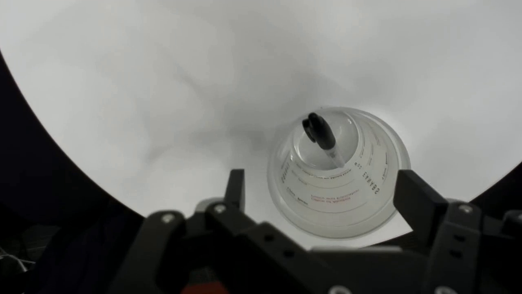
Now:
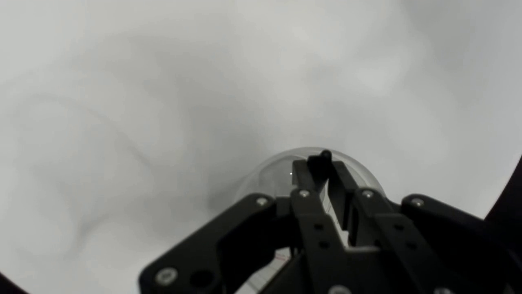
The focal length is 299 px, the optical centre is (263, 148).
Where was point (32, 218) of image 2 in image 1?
[110, 137]
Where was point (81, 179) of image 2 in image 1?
[147, 107]
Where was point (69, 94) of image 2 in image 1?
[134, 30]
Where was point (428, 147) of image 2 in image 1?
[473, 90]
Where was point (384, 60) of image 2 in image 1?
out of view
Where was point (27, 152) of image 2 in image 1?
[103, 81]
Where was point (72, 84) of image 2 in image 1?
[136, 20]
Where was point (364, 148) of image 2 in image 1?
[405, 89]
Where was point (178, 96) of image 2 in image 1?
[228, 33]
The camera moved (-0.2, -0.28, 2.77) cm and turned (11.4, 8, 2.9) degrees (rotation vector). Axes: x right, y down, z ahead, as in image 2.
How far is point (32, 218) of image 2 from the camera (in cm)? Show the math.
Same point in image 1: (110, 137)
Lens distortion: small
With the camera's turn undone = (110, 137) rotated by (-11.4, -8, -2.9) degrees = (51, 208)
Parallax in x = 51 - 32 = 19 px
Pixels from centre = 51 - 263 = -212 px
Depth = (focal length * move right - pixels from centre * move ahead) / parallax = (299 * (-0.2) - (-212) * 2.77) / 19 = (-59.8 - (-587.24)) / 19 = 527.44 / 19 = 27.8 cm
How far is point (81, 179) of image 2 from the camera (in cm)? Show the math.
Same point in image 1: (147, 107)
Lens distortion: small
With the camera's turn undone = (147, 107) rotated by (-11.4, -8, -2.9) degrees = (96, 173)
Parallax in x = 96 - 81 = 15 px
Pixels from centre = 96 - 263 = -167 px
Depth = (focal length * move right - pixels from centre * move ahead) / parallax = (299 * (-0.2) - (-167) * 2.77) / 15 = (-59.8 - (-462.59)) / 15 = 402.79 / 15 = 26.9 cm
